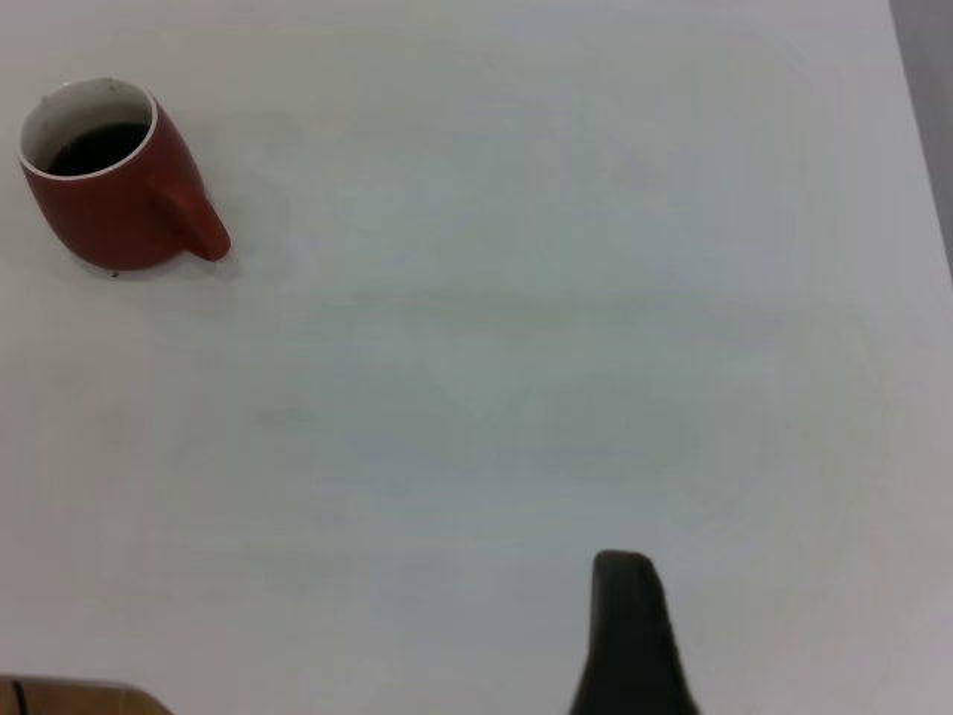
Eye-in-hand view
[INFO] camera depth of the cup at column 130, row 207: 21.1 in
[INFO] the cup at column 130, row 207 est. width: 3.7 in
